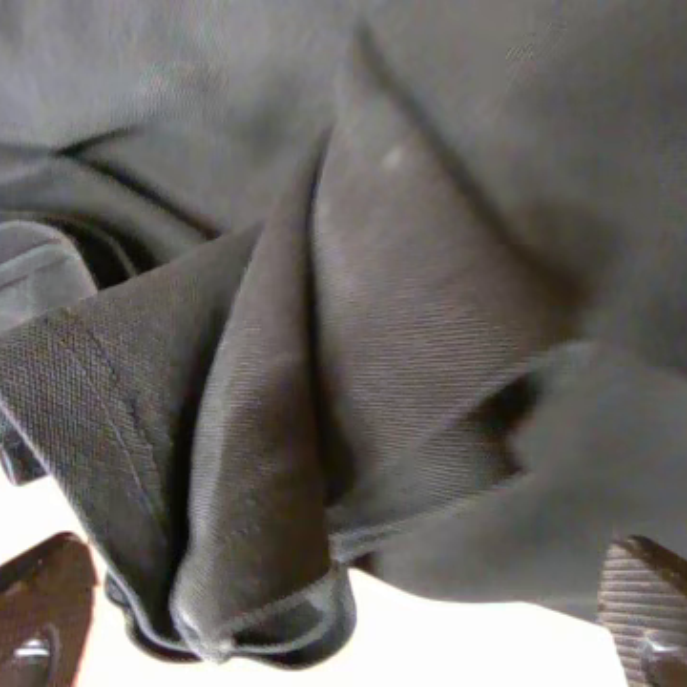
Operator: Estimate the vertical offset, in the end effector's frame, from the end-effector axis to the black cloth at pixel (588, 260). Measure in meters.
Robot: 0.030 m up
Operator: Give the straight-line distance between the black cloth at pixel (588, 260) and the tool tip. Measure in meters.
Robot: 0.088 m
